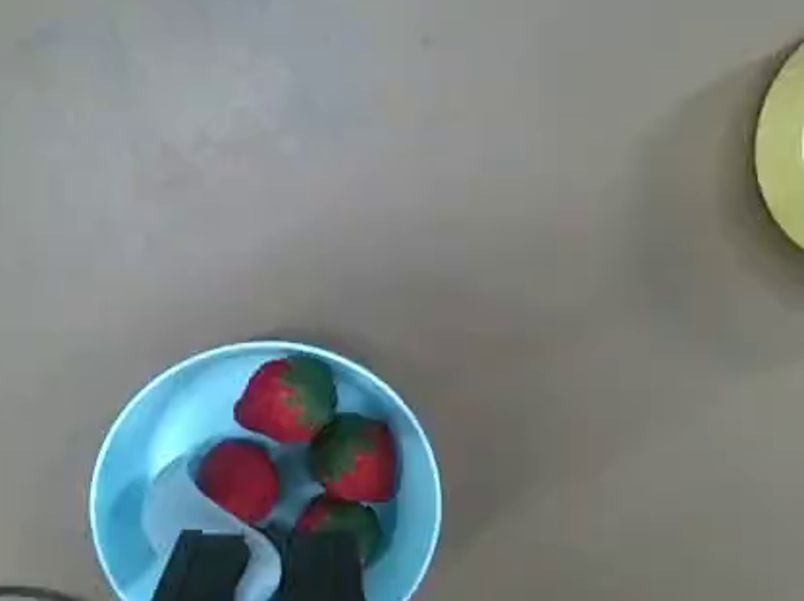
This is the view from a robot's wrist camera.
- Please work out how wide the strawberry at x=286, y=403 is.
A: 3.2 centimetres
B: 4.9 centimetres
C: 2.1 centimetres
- A
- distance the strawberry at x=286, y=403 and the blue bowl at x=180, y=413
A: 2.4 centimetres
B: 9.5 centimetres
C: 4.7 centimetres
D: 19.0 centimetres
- C
